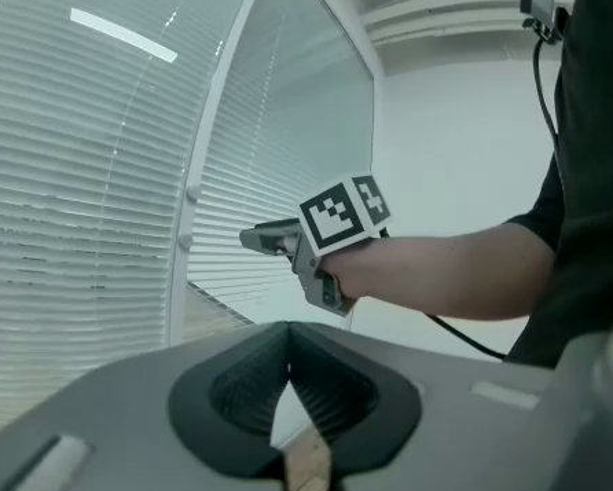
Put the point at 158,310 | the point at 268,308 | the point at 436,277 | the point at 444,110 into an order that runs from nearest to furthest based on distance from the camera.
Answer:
the point at 436,277
the point at 158,310
the point at 268,308
the point at 444,110

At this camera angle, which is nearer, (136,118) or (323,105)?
(136,118)

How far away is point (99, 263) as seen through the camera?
0.259m

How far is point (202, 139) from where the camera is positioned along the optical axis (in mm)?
366

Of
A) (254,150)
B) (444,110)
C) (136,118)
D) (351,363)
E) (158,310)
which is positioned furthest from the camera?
(444,110)

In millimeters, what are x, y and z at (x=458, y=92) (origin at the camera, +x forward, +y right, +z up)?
(833, 861, 813)

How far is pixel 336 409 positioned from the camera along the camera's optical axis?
7.5 cm

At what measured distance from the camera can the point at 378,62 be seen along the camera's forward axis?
0.995 metres

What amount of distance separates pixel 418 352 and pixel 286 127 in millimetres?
608

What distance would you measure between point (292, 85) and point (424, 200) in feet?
2.532

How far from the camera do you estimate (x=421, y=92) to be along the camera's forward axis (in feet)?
3.057

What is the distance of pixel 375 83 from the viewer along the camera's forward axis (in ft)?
3.170

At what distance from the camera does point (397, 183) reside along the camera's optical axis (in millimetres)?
977

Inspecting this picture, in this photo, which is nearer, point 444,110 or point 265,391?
point 265,391

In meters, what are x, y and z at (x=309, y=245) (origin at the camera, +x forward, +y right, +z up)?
(0.214, 0.004, 0.000)

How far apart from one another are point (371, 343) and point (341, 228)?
12.2 cm

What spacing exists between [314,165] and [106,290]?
0.636 m

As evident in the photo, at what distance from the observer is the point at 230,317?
0.478 metres

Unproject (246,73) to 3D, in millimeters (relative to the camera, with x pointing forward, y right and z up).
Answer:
(407, -146, 431)

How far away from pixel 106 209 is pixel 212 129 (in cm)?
26.4

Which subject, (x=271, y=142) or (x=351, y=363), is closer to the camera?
(x=351, y=363)

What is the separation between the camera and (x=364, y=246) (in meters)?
0.208

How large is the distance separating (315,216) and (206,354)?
0.154 metres
